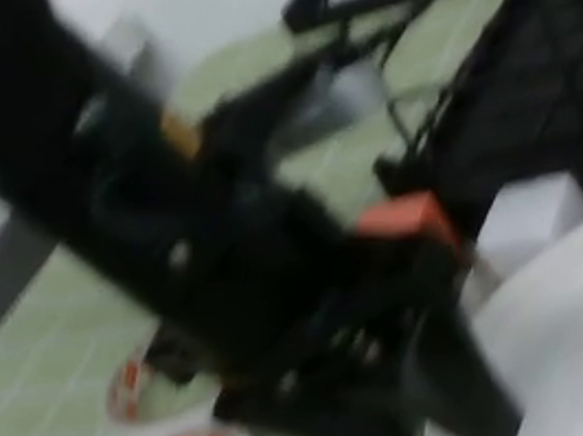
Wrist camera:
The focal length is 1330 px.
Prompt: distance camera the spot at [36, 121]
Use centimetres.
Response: Maybe 36.5 cm.

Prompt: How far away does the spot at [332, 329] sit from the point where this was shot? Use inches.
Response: The camera is 16.4 in from the spot at [332, 329].

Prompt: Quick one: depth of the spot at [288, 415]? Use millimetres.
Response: Its depth is about 447 mm.

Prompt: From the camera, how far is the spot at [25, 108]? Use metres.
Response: 0.362 m, roughly.

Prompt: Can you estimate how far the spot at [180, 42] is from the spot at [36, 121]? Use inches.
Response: 26.5 in

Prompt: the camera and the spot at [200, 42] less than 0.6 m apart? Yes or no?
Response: no

